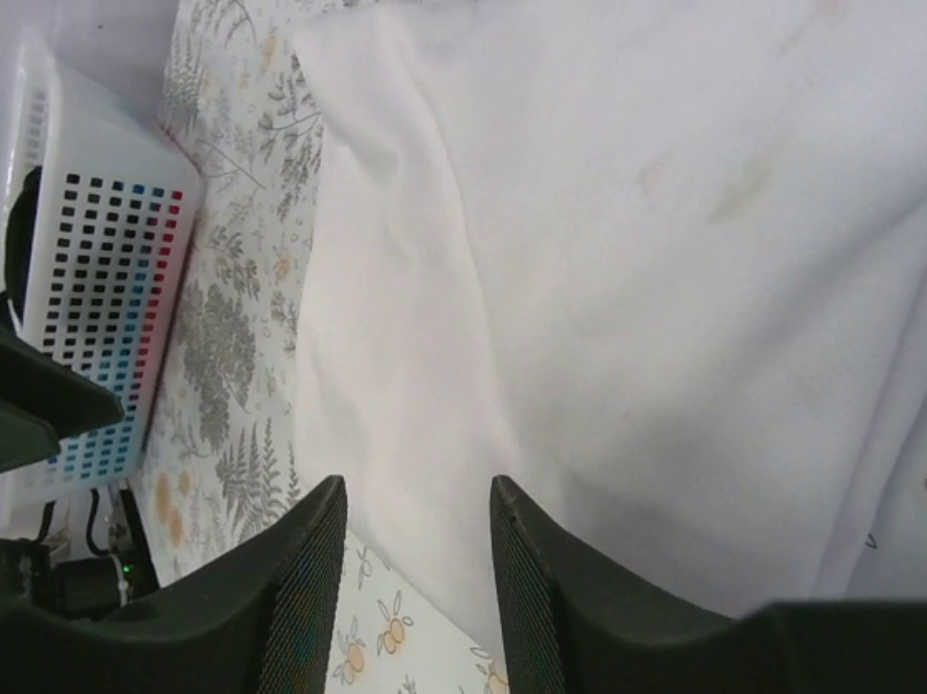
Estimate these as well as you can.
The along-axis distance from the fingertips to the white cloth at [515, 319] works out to 54 millimeters.
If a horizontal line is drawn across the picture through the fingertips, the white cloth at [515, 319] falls above it.
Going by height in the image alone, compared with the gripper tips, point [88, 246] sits higher.
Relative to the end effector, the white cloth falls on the right.
